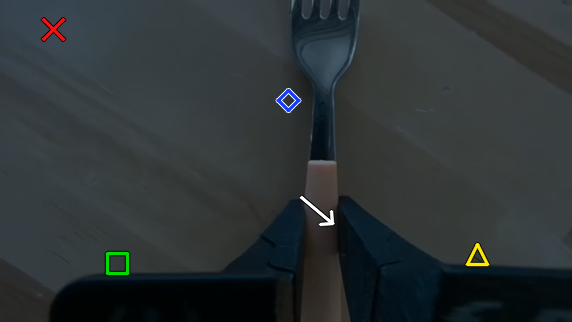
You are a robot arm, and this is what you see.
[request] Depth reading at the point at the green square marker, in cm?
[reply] approximately 11.7 cm
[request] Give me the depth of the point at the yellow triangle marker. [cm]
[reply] approximately 10.5 cm
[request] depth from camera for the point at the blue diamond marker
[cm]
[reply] approximately 10.3 cm
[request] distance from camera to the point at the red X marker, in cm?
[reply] approximately 10.6 cm
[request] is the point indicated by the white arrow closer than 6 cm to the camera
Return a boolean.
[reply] false
